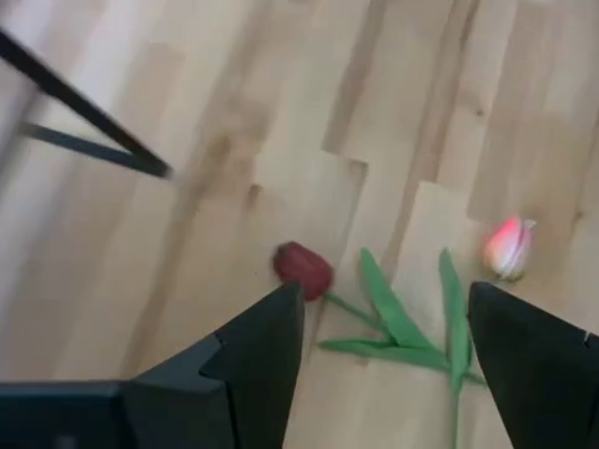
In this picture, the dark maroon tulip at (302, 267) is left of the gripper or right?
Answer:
left
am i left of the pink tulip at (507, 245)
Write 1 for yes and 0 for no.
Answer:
1
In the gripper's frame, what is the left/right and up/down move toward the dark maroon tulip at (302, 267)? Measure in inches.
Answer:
1.8 inches left and 2.8 inches down
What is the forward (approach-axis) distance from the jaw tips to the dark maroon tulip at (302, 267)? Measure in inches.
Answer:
6.6 inches
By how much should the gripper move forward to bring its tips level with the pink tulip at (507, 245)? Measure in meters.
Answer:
0.179 meters
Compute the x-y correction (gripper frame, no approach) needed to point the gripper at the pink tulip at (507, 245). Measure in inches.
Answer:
4.1 inches right and 2.3 inches down
